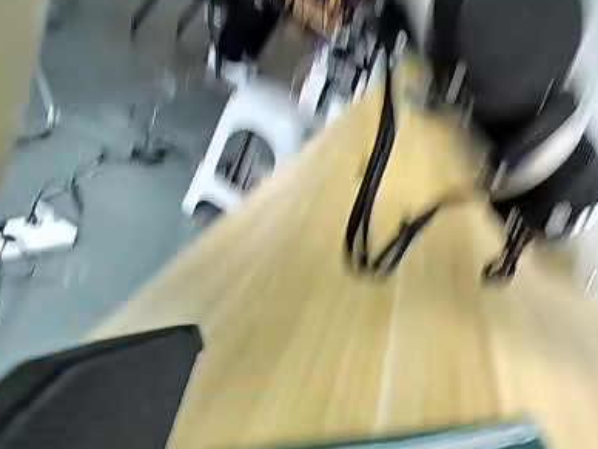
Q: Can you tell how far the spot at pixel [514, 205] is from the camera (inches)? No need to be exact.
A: 10
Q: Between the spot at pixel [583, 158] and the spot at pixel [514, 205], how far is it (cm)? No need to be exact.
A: 4
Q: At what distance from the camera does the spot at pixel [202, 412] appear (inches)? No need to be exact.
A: 9
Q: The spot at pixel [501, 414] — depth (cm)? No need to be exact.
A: 29
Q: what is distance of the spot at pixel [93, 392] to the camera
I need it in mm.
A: 65
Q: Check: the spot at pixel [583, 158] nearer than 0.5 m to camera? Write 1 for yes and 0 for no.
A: 1
